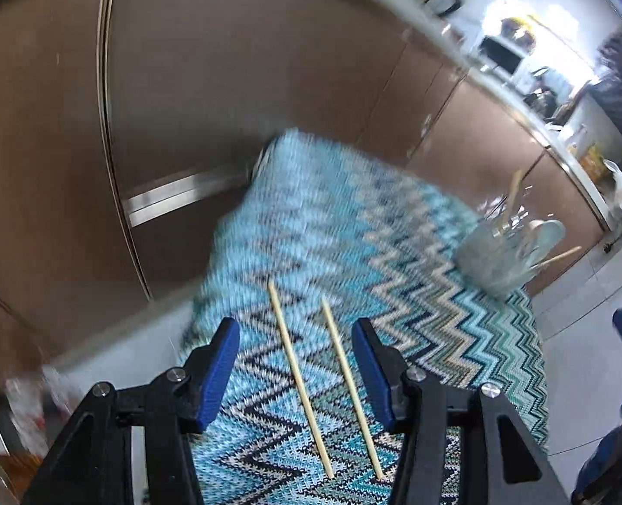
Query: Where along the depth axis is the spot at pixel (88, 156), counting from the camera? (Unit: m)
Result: About 0.204 metres
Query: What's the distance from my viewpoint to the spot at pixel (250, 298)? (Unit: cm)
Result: About 24.4 centimetres
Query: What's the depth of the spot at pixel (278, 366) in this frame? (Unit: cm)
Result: About 21.5 centimetres
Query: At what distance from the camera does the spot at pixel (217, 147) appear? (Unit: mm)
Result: About 357 millimetres
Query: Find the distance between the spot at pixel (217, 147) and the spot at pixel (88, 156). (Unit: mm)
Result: About 194 millimetres
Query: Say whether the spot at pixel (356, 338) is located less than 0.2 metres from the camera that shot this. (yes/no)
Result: Yes
